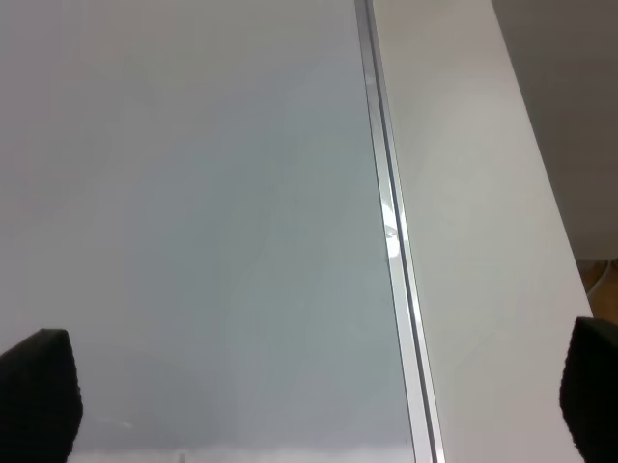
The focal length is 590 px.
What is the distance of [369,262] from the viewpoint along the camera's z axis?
42.9cm

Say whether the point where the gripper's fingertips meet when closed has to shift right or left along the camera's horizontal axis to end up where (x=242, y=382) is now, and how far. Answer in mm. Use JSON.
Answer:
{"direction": "left", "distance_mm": 45}

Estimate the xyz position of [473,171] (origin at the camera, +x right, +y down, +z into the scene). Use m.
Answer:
(0.135, -0.051, 0.490)

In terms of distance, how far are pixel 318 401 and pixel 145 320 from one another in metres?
0.124

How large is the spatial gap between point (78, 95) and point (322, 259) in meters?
0.242

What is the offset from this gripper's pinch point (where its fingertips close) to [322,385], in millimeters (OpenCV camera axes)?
(4, 68, 255)

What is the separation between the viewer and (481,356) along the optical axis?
39.7 centimetres

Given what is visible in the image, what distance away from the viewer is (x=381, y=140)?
494 millimetres

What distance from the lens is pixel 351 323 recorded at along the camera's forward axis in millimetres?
401

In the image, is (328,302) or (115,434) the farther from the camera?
(328,302)

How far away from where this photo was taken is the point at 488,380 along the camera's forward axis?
1.274ft

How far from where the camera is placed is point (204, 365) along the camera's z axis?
374 millimetres

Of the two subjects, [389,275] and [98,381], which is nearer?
[98,381]

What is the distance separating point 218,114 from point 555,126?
0.634 meters

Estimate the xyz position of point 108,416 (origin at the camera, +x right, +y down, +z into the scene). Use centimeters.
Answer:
(-11.9, 10.9, 35.0)

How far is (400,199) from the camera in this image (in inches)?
18.23

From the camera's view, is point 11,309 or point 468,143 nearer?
point 11,309

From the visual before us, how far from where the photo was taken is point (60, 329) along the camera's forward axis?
37.7 centimetres

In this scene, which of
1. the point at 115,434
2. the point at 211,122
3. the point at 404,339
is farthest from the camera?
the point at 211,122

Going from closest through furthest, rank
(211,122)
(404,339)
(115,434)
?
(115,434) → (404,339) → (211,122)

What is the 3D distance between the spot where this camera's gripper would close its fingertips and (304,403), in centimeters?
25.9

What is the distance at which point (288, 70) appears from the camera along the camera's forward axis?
1.726 ft

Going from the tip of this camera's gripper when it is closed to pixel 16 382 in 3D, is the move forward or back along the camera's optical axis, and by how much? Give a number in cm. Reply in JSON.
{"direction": "back", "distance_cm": 2.1}

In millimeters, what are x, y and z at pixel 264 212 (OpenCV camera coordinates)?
(-35, -15, 442)

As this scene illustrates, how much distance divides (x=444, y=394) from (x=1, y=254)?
30.6cm

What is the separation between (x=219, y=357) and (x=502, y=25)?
23.03 inches

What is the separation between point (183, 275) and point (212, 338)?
5.1 centimetres
